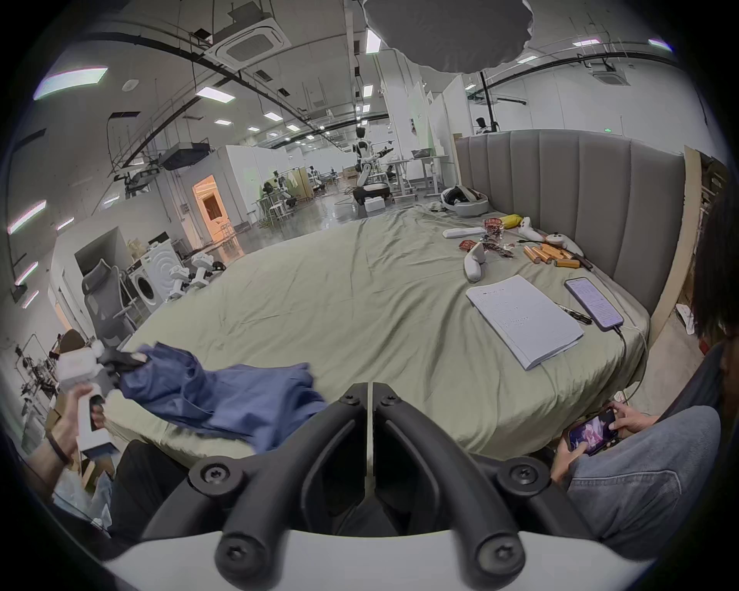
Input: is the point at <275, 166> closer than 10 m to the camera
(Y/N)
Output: Y
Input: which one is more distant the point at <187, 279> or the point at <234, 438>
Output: The point at <187, 279>
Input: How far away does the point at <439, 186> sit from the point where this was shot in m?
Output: 3.84 m
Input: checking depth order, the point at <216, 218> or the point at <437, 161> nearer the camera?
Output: The point at <437, 161>
